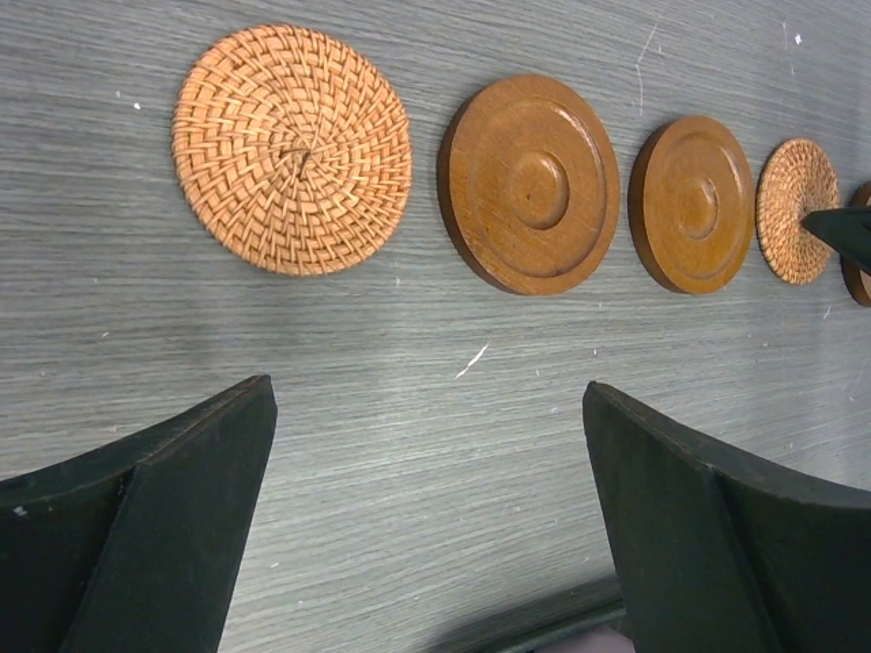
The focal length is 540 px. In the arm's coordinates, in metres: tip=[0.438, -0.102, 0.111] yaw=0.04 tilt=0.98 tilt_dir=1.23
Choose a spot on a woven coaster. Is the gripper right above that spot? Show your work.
Woven coaster: at (291, 148)
Where the gripper would land: (326, 367)
Offset right in the picture ≈ -0.019 m
Offset up in the picture ≈ 0.088 m
Picture right, in the arm's axes = (cos(yaw), sin(yaw)) = (cos(0.04), sin(0.04)) = (0.999, 0.040)
Picture up, in the arm's axes = (-sin(yaw), cos(yaw)) = (-0.040, 0.999)
Move = offset right * picture right + offset up * picture up = -0.019 * (0.999, 0.040) + 0.088 * (-0.040, 0.999) = (-0.023, 0.087) m
Goal = tip + move = (0.438, -0.102) + (-0.023, 0.087) = (0.415, -0.015) m
Distance to move = sqrt((-0.023)^2 + 0.087^2) = 0.090 m
Lined up (within 0.02 m)? 0.090 >= 0.02, so no
